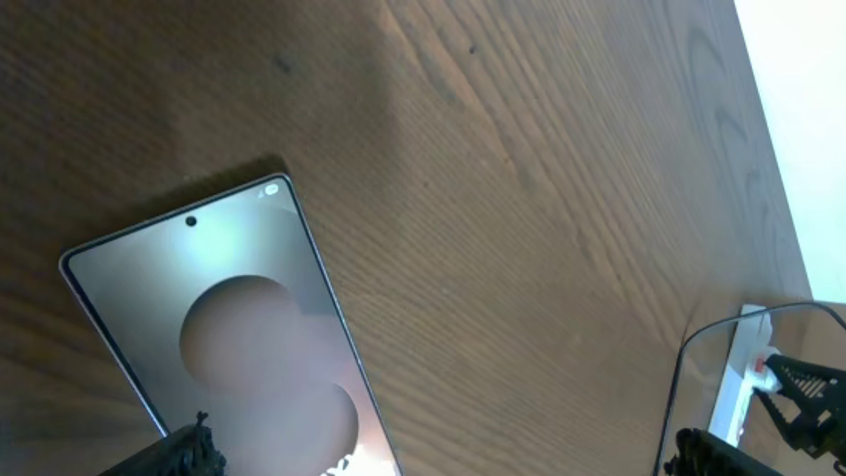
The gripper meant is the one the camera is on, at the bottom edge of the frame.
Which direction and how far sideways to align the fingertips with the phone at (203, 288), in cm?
8.7 centimeters left.

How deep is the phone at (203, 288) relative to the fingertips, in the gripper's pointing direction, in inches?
About 3.2 inches.

